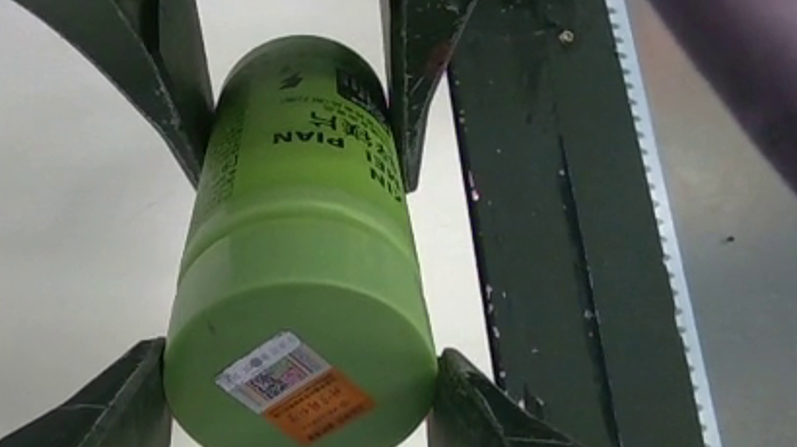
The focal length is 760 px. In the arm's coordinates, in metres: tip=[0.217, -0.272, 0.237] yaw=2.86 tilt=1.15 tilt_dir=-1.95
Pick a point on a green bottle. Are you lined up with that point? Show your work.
Green bottle: pixel (292, 265)
Spot straight below the gripper: (296, 363)
Error right in the picture: about -0.006 m
Error up in the picture: about 0.012 m
Picture right, in the arm's axes = (cos(yaw), sin(yaw)) = (cos(2.86), sin(2.86)) = (-0.961, 0.278)
Picture up, in the arm's axes = (-sin(yaw), cos(yaw)) = (-0.278, -0.961)
Move = error right * picture right + error up * picture up = -0.006 * (-0.961, 0.278) + 0.012 * (-0.278, -0.961) = (0.002, -0.013) m
Goal = tip + move = (0.217, -0.272) + (0.002, -0.013) = (0.219, -0.285) m
Distance to move = sqrt(0.002^2 + (-0.013)^2) = 0.013 m
Lined up (within 0.02 m)? 0.013 < 0.02, so yes
